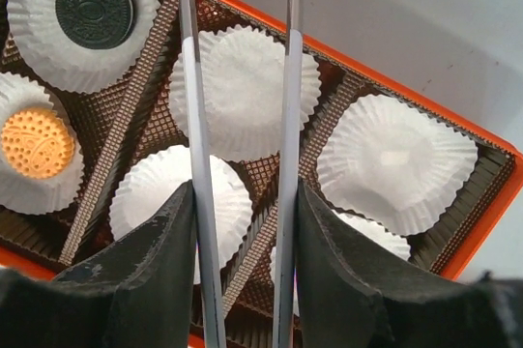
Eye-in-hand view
Hooking the black cookie at x=95, y=4 and towing it leftward across the picture would take it which way, toward the centre or away from the centre?
A) toward the centre
B) away from the centre
B)
When handing tools across in bottom-to-top image order, which of the orange cookie at x=35, y=137 or the black cookie at x=95, y=4 passes over first?
A) the black cookie
B) the orange cookie
B)
Which of the black cookie at x=95, y=4 or the orange cookie at x=35, y=137 leaves more empty space between itself and the bottom of the image?
A) the orange cookie
B) the black cookie
B)
